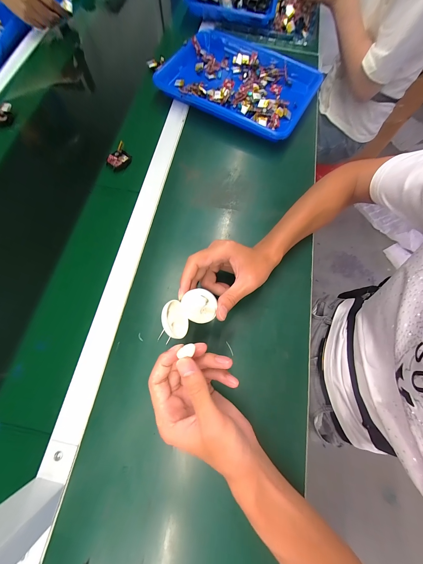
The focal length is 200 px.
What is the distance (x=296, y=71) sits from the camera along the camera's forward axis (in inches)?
18.73

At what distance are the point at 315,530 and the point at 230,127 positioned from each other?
25.81 inches

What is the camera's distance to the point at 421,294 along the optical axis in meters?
0.25

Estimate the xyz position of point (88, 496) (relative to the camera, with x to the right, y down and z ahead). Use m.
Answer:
(-0.154, 0.268, 0.255)

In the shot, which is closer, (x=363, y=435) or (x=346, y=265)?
(x=363, y=435)

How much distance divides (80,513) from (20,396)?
182 millimetres

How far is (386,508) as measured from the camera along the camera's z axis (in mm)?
797

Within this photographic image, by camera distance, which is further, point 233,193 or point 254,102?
point 254,102

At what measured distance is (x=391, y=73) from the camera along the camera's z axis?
1.707 feet

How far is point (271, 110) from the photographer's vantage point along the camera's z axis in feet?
1.48

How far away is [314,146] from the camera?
454mm

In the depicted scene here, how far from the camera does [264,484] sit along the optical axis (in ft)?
0.67

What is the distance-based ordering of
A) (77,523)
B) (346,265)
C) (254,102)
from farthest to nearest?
(346,265) → (254,102) → (77,523)

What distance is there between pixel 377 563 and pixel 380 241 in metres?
1.40

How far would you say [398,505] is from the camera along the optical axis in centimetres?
79.3

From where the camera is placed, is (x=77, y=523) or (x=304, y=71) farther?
(x=304, y=71)

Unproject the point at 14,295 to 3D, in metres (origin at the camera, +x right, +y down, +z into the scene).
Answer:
(-0.888, 0.061, 0.921)

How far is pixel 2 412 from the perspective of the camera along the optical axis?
11.35 inches

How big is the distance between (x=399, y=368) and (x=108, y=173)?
0.58m

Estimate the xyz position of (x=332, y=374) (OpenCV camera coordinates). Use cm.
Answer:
(24.6, 18.8, 41.4)

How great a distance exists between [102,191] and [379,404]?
0.60 m

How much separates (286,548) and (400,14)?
945 mm

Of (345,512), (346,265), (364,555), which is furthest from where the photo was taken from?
(346,265)
